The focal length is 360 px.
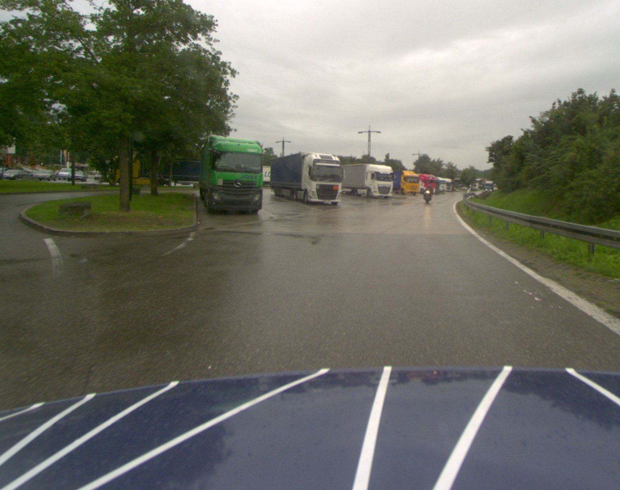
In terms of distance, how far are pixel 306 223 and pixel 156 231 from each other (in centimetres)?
569

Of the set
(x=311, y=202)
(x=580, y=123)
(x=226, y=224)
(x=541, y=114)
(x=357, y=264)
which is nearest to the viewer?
(x=357, y=264)

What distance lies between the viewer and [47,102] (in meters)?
12.6

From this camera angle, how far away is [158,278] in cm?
731

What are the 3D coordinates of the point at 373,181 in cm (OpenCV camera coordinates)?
(749, -730, 4023)

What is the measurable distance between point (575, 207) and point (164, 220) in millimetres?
14835

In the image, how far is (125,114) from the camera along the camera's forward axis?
46.1 ft

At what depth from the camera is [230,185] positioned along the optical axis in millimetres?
17979

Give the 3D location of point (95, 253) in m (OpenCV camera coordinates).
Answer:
(-4.95, 0.10, 10.02)

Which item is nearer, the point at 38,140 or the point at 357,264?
the point at 357,264

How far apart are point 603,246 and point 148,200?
79.6 feet

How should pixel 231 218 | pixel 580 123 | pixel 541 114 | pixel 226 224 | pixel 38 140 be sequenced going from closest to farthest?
pixel 580 123
pixel 541 114
pixel 226 224
pixel 231 218
pixel 38 140

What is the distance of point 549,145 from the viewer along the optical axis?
14575 mm

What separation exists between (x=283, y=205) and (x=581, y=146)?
19.0 m

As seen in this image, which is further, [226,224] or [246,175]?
[246,175]

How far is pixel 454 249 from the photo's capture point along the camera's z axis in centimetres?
863

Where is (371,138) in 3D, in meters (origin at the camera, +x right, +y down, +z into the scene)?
(9.38, -15.98, 51.55)

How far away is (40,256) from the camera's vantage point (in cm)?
980

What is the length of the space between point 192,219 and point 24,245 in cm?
553

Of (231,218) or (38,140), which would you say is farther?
(38,140)

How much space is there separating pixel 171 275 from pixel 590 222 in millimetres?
11269

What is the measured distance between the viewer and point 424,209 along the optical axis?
22847 millimetres

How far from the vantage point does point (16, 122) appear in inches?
1484
